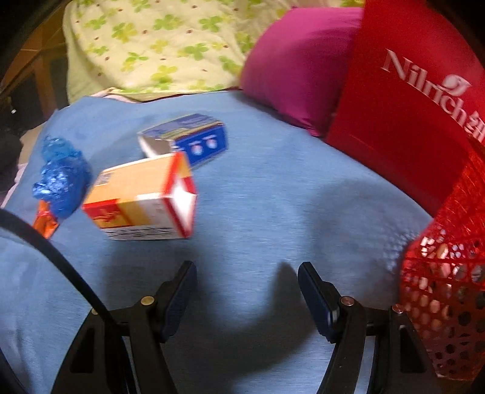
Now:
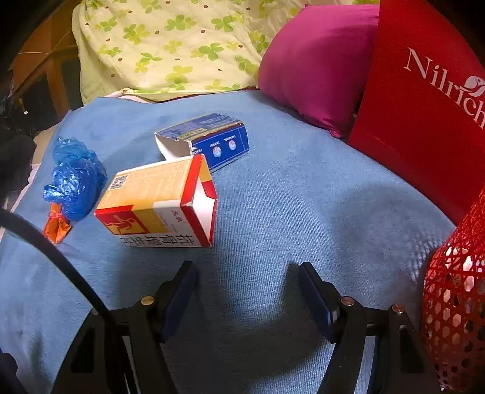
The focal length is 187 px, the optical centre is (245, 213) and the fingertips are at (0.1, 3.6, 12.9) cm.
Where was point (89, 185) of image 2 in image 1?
[76, 183]
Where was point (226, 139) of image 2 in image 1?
[206, 138]
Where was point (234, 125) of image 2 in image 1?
[214, 125]
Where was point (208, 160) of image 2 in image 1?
[188, 157]
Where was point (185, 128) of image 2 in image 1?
[167, 128]
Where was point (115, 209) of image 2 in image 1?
[101, 203]
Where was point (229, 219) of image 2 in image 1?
[207, 212]
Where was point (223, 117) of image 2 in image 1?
[204, 117]
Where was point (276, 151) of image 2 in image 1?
[253, 149]
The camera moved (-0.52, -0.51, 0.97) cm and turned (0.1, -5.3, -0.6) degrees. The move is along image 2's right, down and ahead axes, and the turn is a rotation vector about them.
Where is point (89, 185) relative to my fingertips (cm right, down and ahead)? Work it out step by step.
Same point in image 1: (76, 183)
Lens distortion: too large to triangulate
Depth by eye ≈ 15.6 cm
Right of the camera ≈ -18.0 cm
Down from the camera ≈ -3.2 cm
Offset = (right, down, depth) - fingertips = (-18.0, -3.2, 15.6) - (0.1, 3.6, 12.9) = (-18.1, -6.8, 2.7) cm
Would the fingertips close on that exact spot? no
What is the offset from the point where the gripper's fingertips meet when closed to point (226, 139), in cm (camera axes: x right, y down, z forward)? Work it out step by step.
Same point in image 1: (206, 138)
Lens distortion: small
With the camera's turn undone = (206, 138) rotated by (-0.1, 5.3, 0.6) degrees = (225, 139)
Parallax in x = 225 - 226 = -1 px, too small to triangulate
Depth by eye ≈ 19.0 cm
Right of the camera ≈ -2.1 cm
Down from the camera ≈ -8.0 cm
Offset = (right, down, depth) - fingertips = (-2.1, -8.0, 19.0) - (0.1, 3.6, 12.9) = (-2.2, -11.6, 6.1) cm
Would the fingertips close on that exact spot? no
